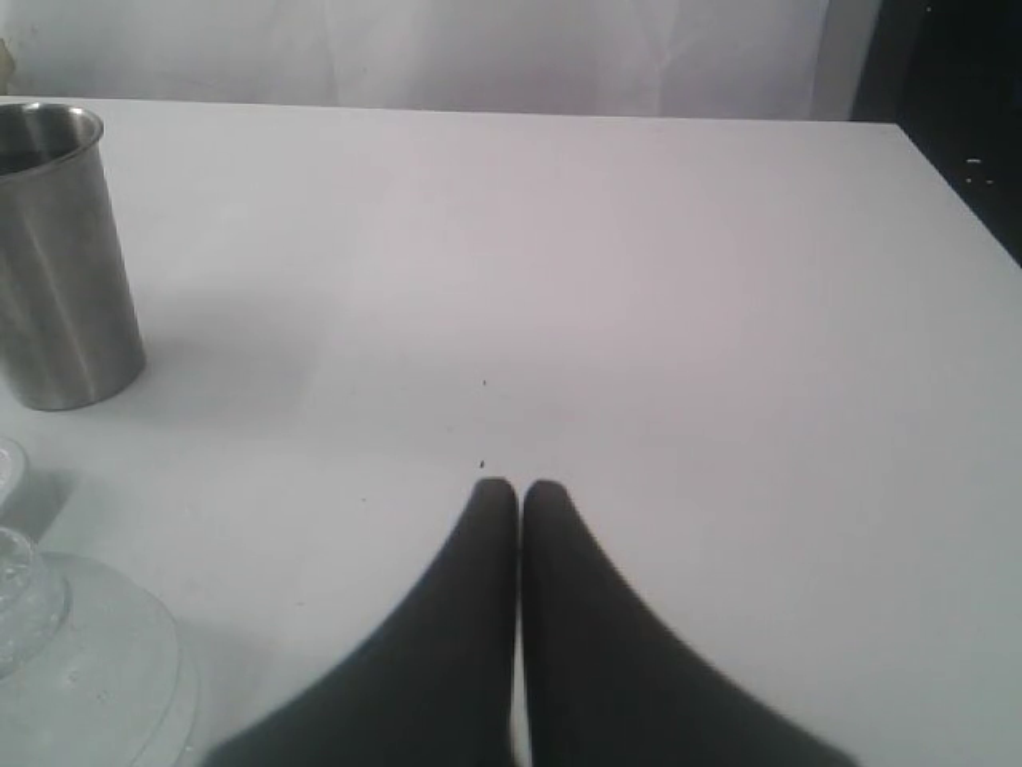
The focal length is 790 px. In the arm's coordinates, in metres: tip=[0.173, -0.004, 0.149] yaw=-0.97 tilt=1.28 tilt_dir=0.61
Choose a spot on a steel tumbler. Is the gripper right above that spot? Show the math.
Steel tumbler: at (56, 256)
Going straight down, the gripper lands: below the picture
Offset right in the picture ≈ -0.188 m
Offset up in the picture ≈ 0.211 m
Picture right, in the arm's axes = (cos(yaw), sin(yaw)) = (cos(-0.97), sin(-0.97)) = (0.565, -0.825)
Picture up, in the arm's axes = (-sin(yaw), cos(yaw)) = (0.825, 0.565)
Move = offset right × picture right + offset up × picture up = -0.188 × (0.565, -0.825) + 0.211 × (0.825, 0.565) = (0.068, 0.274) m
Target = tip + move = (0.173, -0.004) + (0.068, 0.274) = (0.241, 0.270) m
Distance to move = √(0.068² + 0.274²) = 0.282 m
Lined up (within 0.02 m)? 0.282 ≥ 0.02, so no
